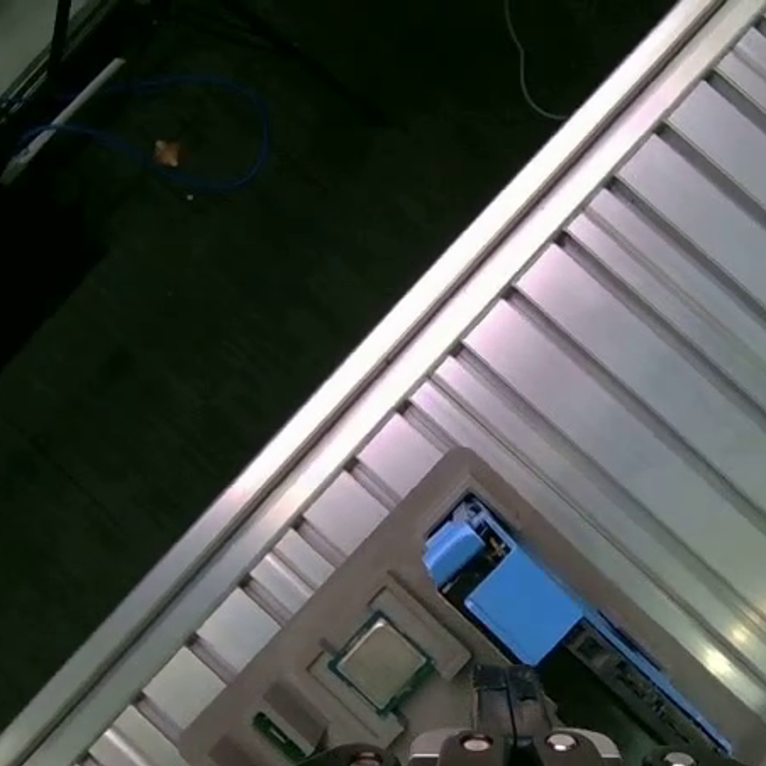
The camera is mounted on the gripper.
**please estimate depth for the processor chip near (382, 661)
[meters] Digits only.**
0.32

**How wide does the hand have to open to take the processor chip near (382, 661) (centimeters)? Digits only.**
4

